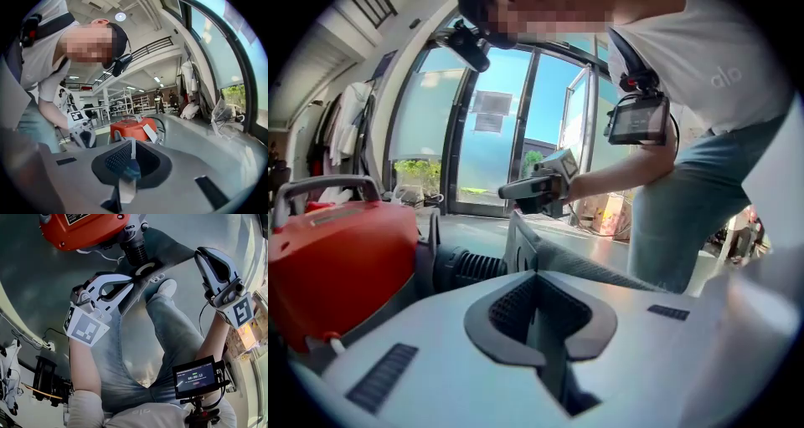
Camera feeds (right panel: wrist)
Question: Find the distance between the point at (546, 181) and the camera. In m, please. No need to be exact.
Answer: around 0.26 metres

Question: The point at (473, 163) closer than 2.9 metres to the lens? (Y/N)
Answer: Y

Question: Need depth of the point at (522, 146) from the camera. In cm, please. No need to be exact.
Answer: around 137 centimetres

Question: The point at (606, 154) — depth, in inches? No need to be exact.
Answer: around 62 inches

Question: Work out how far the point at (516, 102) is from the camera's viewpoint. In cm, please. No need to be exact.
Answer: around 124 centimetres

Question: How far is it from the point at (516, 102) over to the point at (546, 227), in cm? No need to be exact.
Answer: around 157 centimetres

